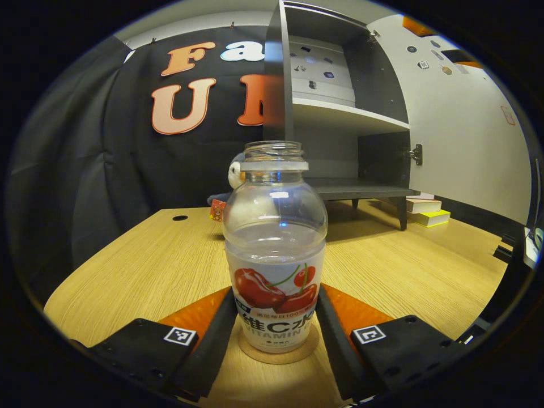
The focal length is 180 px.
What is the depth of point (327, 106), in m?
0.289
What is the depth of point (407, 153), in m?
0.360
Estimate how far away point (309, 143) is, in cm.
54.2
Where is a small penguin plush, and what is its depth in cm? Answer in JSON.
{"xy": [236, 176], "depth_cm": 33.8}
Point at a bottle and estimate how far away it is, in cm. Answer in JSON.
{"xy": [276, 216], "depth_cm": 9.2}
